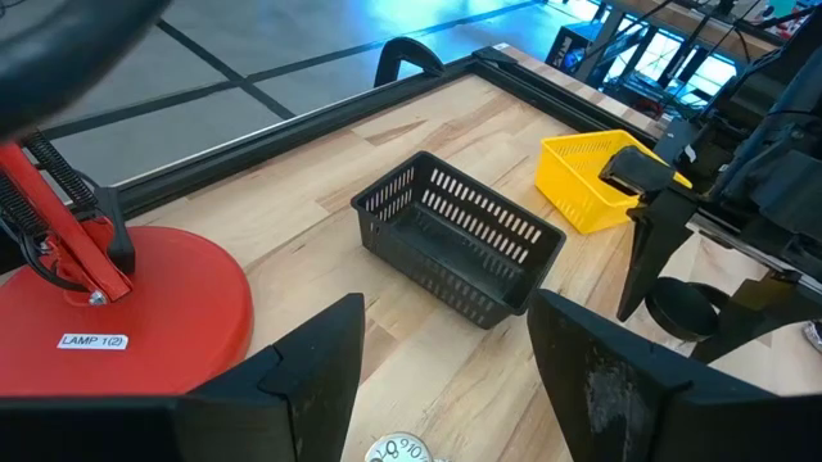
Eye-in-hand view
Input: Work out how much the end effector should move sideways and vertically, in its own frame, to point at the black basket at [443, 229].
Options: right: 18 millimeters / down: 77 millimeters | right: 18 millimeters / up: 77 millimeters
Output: right: 18 millimeters / down: 77 millimeters
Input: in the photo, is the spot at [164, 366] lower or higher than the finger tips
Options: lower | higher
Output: lower
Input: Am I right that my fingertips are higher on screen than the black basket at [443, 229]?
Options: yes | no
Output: no
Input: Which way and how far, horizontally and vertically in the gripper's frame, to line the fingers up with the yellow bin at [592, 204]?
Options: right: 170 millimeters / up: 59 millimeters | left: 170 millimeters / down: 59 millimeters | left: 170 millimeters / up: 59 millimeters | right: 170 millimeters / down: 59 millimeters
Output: right: 170 millimeters / down: 59 millimeters
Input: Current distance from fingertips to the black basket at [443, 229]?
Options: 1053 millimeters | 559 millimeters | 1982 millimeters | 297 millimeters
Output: 297 millimeters
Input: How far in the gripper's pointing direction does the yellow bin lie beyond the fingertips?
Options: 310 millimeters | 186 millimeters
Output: 310 millimeters
